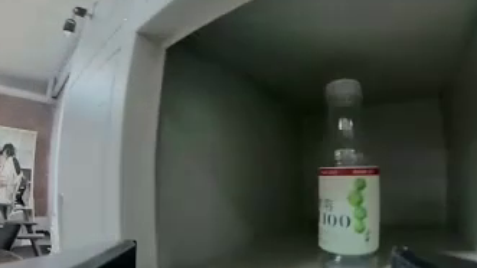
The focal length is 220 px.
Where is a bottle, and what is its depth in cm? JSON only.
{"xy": [348, 180], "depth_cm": 18.9}
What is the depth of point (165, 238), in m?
0.183
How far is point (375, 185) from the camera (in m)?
0.189
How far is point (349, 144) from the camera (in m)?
0.200
